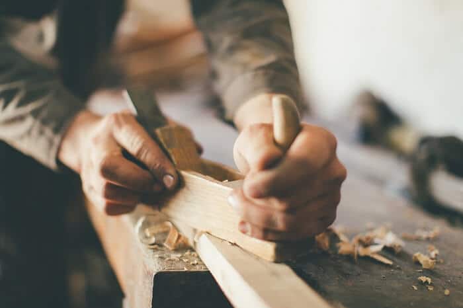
the spot at pixel 255,66 depth (from camera) (centimetres)	61.6
the shavings pile at 379,243 depth value (centimetres)	55.9
measured depth of the wooden hand plane at 213,177 (centimetres)	54.1
the spot at pixel 274,75 camera depth (centimetres)	60.0
distance camera to the spot at pixel 428,155 (centimetres)	80.4
